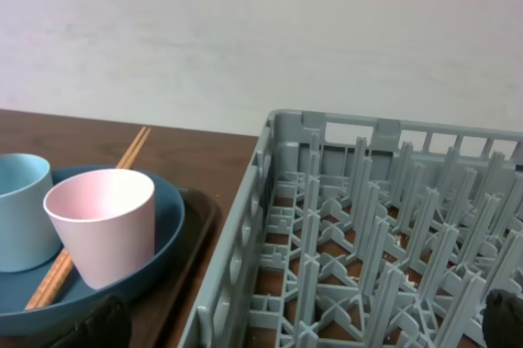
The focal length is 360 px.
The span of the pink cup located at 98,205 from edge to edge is 70 mm.
